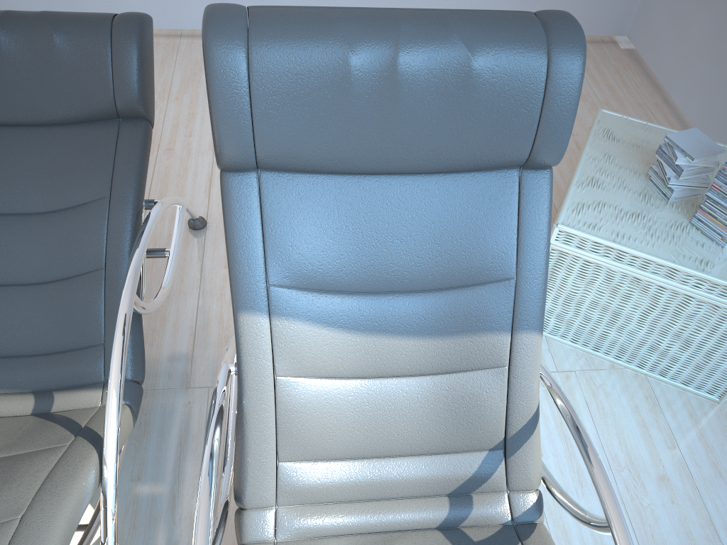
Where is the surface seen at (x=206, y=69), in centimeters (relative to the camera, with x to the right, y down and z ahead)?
(-28, -37, 114)

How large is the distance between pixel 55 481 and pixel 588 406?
1617 mm

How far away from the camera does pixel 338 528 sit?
4.62ft

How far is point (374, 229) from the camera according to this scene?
1.35 m

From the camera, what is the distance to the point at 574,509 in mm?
1332

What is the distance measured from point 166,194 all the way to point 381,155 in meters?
1.63

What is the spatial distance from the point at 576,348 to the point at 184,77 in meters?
2.35

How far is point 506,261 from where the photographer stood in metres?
1.36

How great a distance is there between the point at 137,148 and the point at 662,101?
2.85 m

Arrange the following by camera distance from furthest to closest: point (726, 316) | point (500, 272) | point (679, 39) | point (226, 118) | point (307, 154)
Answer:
point (679, 39) > point (726, 316) > point (500, 272) > point (307, 154) > point (226, 118)

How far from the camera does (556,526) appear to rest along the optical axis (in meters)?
1.83

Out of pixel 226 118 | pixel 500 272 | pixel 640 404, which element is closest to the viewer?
pixel 226 118

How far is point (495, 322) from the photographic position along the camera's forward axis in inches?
54.2

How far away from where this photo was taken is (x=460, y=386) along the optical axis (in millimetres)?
1420

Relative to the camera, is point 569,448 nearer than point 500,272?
No

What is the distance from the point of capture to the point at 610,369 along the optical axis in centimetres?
221

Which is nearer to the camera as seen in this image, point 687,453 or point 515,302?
point 515,302

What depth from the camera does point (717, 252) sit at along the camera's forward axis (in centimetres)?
191

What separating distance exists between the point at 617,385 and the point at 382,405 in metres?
1.12

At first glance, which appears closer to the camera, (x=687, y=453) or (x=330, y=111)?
(x=330, y=111)

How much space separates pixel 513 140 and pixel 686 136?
1.03 m

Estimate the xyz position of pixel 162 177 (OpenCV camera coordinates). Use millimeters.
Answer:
(-872, -415, 2739)

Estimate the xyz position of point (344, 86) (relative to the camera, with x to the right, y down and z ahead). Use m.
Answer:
(-0.04, -0.35, 1.18)
